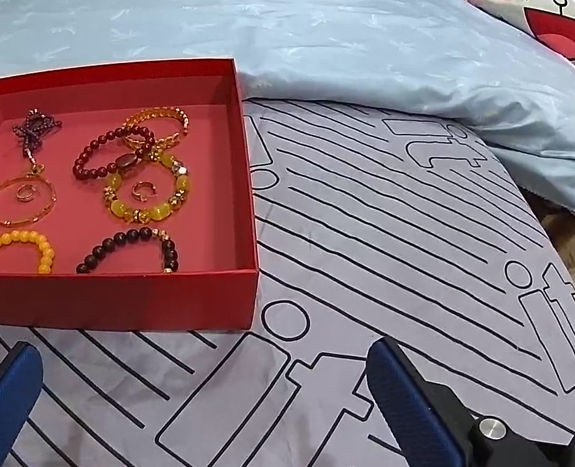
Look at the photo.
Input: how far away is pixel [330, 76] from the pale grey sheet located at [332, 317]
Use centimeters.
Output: Approximately 24.2 centimeters.
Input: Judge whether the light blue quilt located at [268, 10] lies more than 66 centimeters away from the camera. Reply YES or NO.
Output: NO.
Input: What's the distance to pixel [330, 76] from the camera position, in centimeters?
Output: Approximately 36.2 centimeters.
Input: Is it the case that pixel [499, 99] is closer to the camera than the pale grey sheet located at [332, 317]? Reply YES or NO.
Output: NO.
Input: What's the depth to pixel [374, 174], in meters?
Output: Approximately 0.311 meters.
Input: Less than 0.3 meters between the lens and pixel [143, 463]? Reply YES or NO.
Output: YES.
